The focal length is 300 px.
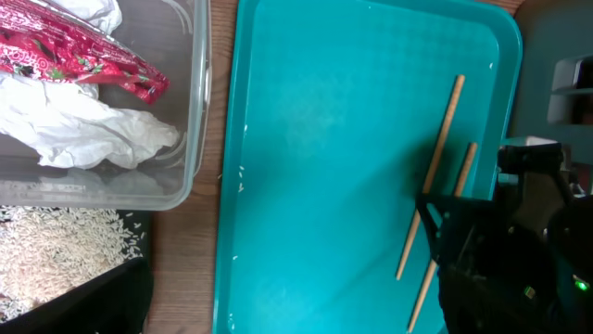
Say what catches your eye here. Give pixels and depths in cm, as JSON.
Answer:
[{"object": "white napkin", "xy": [83, 130], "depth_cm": 24.3}, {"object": "red wrapper", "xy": [83, 60], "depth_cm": 21.7}]

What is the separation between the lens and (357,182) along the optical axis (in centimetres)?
33.0

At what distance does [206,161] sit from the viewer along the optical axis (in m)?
0.302

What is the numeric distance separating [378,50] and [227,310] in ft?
1.054

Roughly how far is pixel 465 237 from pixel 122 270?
0.778ft

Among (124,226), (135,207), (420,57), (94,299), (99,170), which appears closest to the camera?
(94,299)

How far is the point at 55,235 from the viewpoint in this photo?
28.2cm

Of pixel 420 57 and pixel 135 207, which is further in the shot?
pixel 420 57

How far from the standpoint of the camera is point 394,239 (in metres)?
0.349

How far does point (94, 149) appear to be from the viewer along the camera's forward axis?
248 millimetres

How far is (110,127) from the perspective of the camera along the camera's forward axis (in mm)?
251

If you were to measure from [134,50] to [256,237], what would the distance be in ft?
0.701

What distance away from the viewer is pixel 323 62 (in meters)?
0.304

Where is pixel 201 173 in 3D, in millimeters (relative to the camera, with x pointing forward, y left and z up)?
(303, 96, -6)

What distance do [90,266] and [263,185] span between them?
18.7 cm

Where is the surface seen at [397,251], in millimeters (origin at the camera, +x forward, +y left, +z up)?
(352, -118, -98)

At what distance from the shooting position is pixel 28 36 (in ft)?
0.656

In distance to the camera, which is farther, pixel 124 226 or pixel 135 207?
pixel 124 226
